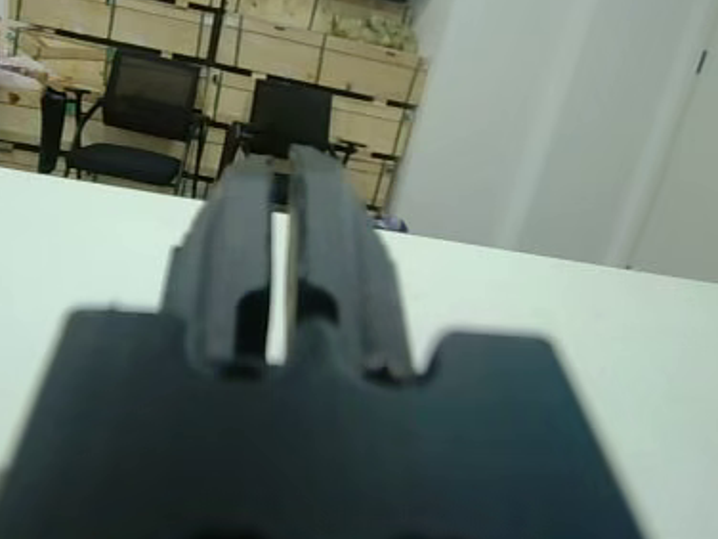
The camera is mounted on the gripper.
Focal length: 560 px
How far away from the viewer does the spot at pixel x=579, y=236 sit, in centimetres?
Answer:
296.7
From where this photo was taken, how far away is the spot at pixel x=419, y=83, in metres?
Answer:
2.737
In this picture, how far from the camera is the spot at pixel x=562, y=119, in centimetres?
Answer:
278.8
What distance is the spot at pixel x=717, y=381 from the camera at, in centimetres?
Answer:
51.6
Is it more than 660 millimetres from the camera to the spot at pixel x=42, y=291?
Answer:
No
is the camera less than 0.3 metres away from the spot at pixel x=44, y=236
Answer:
No
